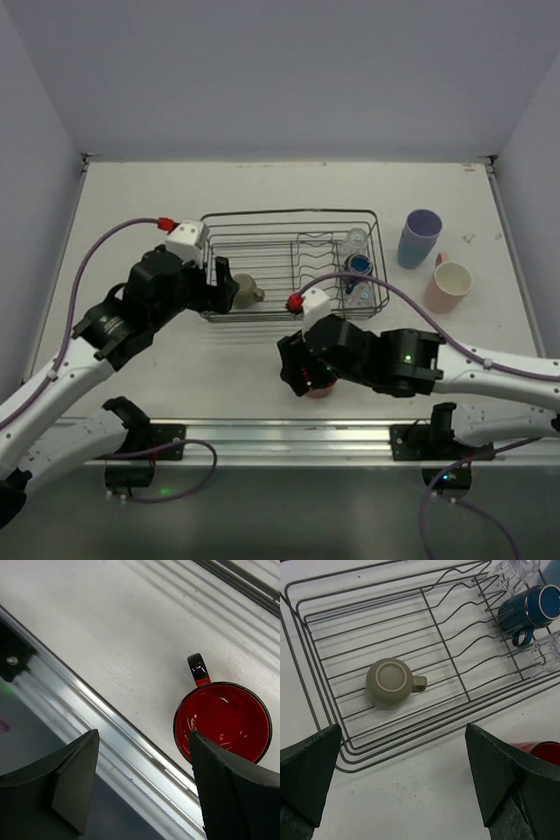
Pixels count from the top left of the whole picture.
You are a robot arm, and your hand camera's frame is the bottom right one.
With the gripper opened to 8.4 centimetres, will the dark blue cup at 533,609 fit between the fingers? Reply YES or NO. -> YES
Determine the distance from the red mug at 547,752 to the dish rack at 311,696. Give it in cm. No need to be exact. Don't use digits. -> thirty-six centimetres
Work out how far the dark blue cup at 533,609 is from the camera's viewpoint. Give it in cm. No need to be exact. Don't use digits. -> thirty-three centimetres
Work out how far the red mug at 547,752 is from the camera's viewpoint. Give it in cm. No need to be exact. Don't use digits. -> thirty-three centimetres
